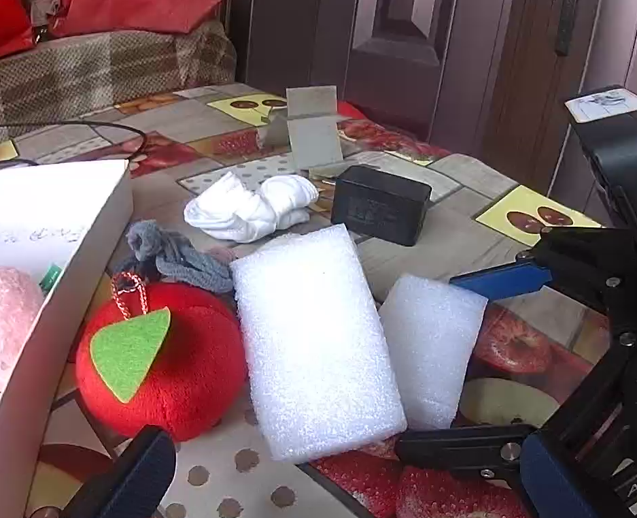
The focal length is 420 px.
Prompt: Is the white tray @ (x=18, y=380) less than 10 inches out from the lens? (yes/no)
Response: Yes

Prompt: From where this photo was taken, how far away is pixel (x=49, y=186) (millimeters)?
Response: Roughly 272 millimeters.

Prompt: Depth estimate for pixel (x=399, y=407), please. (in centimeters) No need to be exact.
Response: About 14 centimeters from the camera.

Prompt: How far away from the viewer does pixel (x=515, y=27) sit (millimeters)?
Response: 460 millimeters or so.

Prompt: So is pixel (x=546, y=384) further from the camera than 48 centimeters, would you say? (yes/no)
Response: No

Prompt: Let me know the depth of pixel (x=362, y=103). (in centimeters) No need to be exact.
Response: Estimated at 85 centimeters.

